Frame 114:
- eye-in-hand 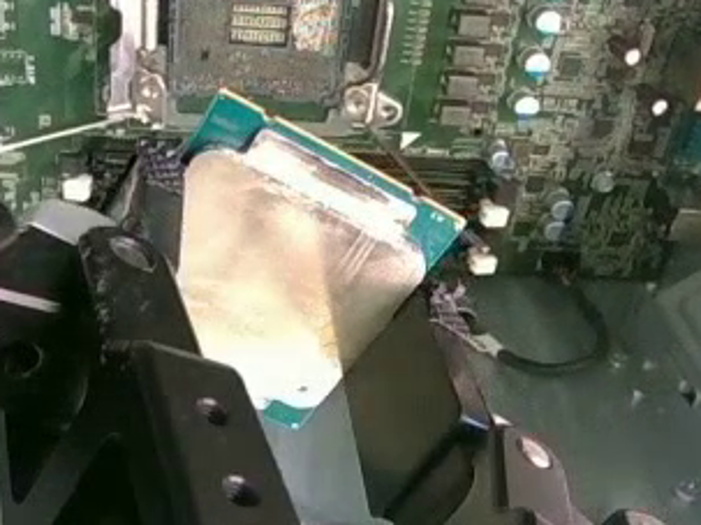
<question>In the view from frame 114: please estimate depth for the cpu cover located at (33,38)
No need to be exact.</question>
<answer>About 30 cm.</answer>
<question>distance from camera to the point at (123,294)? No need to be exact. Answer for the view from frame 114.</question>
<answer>About 10 cm.</answer>
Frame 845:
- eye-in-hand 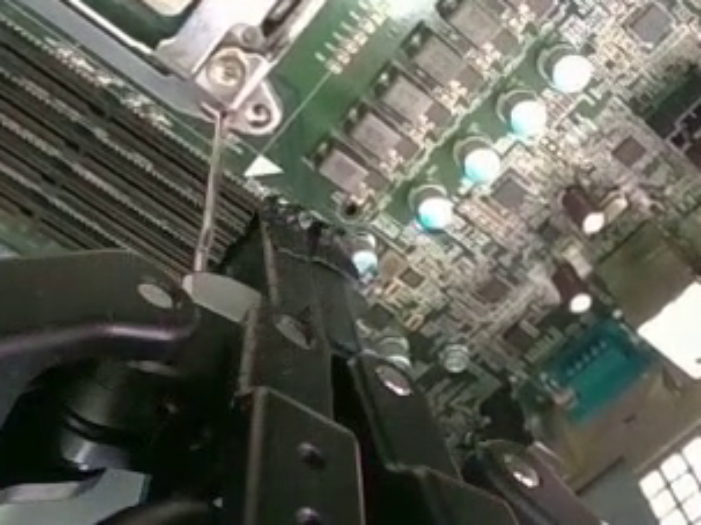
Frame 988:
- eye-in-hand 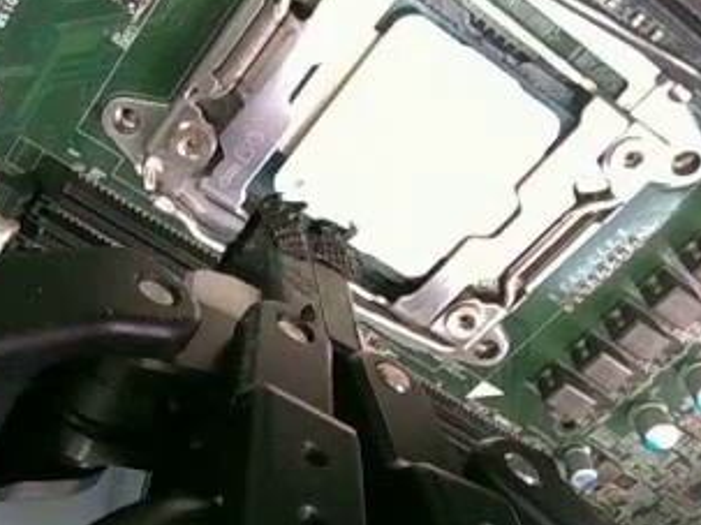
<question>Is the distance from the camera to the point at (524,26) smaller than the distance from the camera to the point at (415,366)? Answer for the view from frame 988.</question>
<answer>Yes.</answer>
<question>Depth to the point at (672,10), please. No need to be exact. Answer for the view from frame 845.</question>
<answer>About 21 cm.</answer>
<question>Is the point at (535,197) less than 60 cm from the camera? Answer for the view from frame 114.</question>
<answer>Yes.</answer>
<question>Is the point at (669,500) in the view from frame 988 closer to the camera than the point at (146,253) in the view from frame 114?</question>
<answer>No.</answer>
